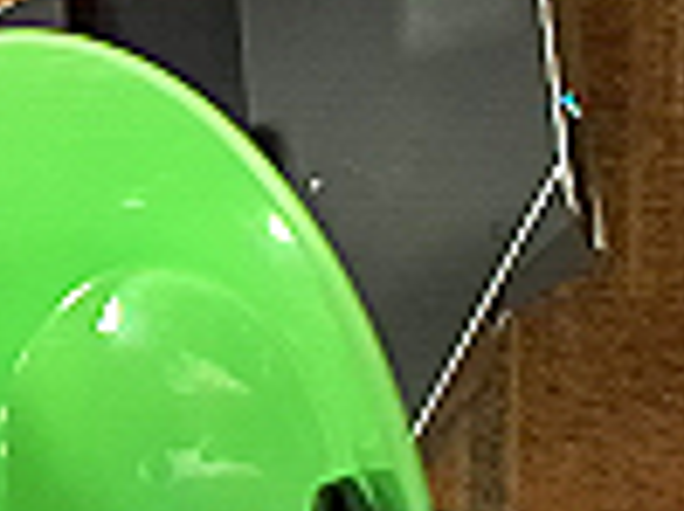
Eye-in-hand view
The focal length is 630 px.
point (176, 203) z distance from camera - 15.6 centimetres
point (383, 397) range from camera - 11.3 centimetres
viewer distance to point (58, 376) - 17.5 centimetres
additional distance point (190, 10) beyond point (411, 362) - 11.0 centimetres
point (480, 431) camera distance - 77.1 centimetres
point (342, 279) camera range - 11.7 centimetres
